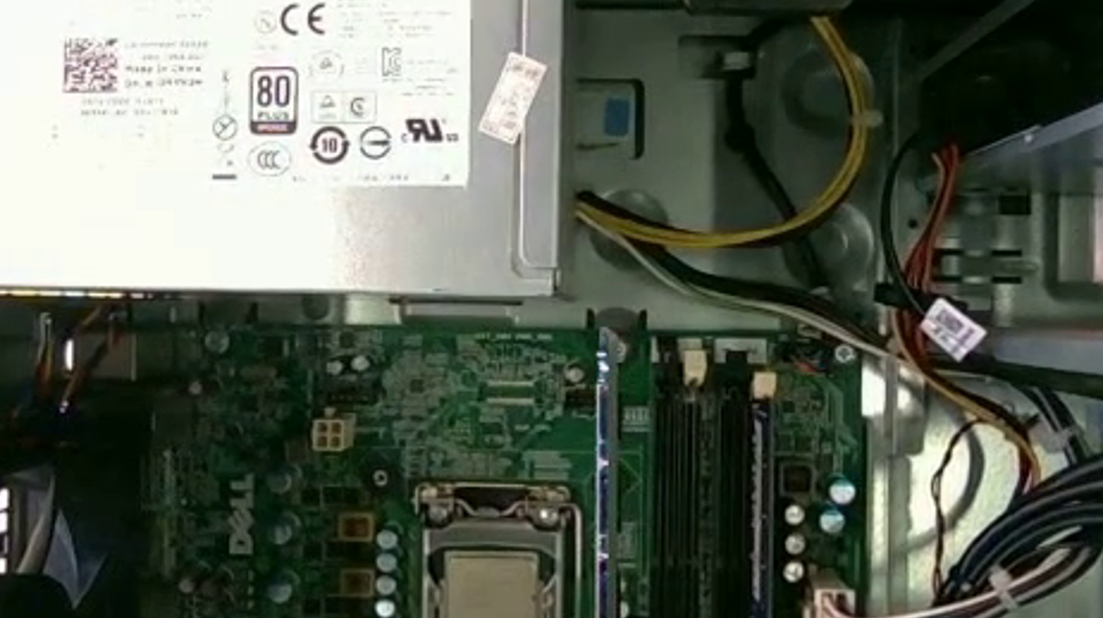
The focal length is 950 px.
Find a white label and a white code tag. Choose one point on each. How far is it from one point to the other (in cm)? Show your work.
White label: pixel (273, 70), depth ≈ 16.9 cm
White code tag: pixel (521, 77), depth ≈ 16.6 cm
Gap across the image ≈ 4.4 cm
Depth gap = 16.9 − 16.6 = 0.3 cm
Total distance = √(gap across the image² + depth gap²) = √(4.4² + 0.3²) = 4.4 cm
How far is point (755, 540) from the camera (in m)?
0.293
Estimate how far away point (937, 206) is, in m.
0.266
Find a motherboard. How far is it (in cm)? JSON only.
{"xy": [383, 502], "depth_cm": 30.7}
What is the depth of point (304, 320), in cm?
31.3
